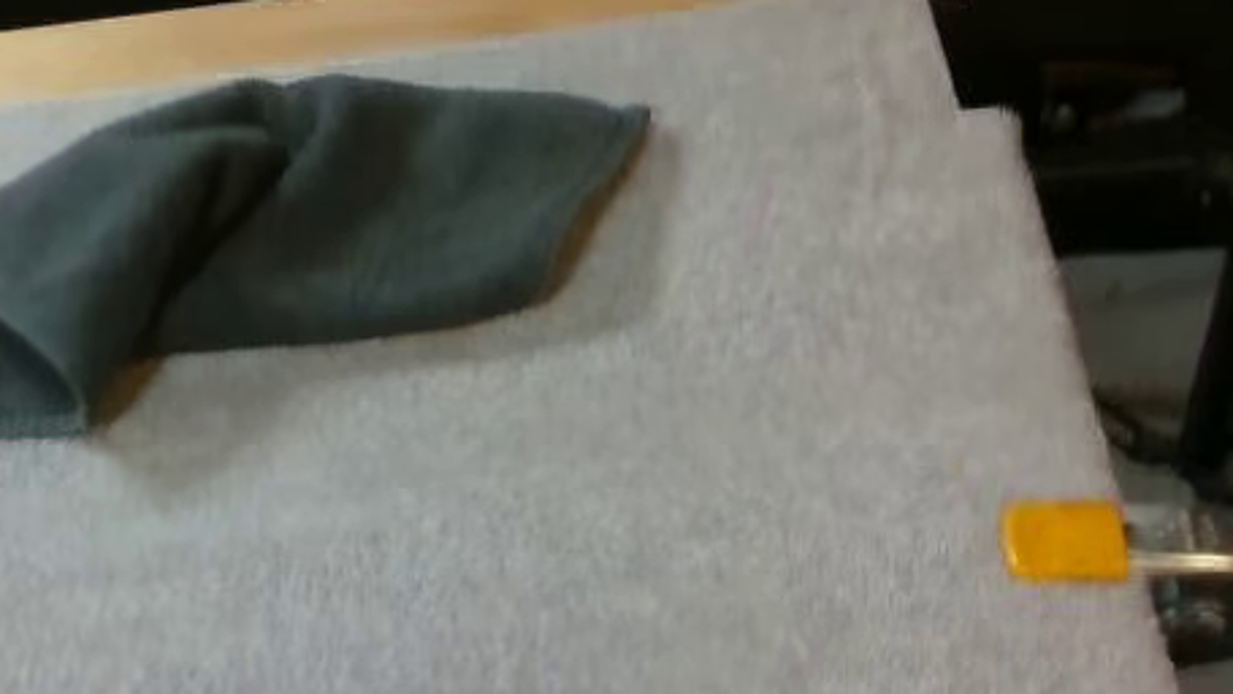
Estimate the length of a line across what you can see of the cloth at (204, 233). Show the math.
Actual span ≈ 9.6 cm
Endpoints: (169, 107), (235, 345)
Apparent span = √((235 − 169)² + (345 − 107)²) = 247 px
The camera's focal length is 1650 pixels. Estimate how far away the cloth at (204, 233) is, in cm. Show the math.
Depth = focal length × actual span ÷ apparent span = 1650 × 9.6 ÷ 247 = 64.1 cm
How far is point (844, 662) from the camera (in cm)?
48.9
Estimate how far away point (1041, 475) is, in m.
0.518
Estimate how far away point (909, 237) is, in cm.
58.9
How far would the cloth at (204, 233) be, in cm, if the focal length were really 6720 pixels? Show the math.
Depth = focal length × actual span ÷ apparent span = 6720 × 9.6 ÷ 247 = 261.2 cm
